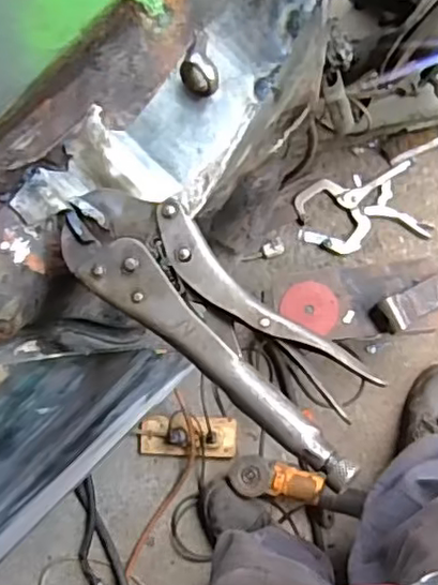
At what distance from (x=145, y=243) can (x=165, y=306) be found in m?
0.041

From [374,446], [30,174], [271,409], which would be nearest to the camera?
[271,409]

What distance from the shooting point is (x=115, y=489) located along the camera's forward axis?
1.366 metres

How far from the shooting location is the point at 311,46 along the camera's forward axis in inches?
19.96

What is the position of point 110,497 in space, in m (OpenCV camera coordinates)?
(-0.228, 0.439, 1.365)

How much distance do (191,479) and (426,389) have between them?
0.518m

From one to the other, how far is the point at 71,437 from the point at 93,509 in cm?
96.2

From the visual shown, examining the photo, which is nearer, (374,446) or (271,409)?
(271,409)

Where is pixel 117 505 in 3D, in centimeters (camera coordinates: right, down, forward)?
(-21.4, 45.5, 136.5)

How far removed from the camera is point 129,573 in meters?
1.340

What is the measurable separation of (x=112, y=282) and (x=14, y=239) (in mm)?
66

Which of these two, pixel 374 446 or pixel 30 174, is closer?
pixel 30 174

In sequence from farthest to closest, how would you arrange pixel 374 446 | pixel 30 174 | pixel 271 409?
1. pixel 374 446
2. pixel 30 174
3. pixel 271 409

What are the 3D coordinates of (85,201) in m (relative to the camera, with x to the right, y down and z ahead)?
(-0.074, -0.049, 0.374)

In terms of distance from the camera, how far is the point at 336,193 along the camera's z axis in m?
1.376

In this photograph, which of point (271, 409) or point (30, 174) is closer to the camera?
point (271, 409)

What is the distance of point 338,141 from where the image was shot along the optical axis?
139.2cm

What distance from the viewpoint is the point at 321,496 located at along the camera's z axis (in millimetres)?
1247

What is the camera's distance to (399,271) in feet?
3.699

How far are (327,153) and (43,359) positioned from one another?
111.7 cm

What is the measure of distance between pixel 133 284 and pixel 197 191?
6.34 inches

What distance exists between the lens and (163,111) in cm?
49.0

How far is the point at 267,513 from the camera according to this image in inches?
50.98
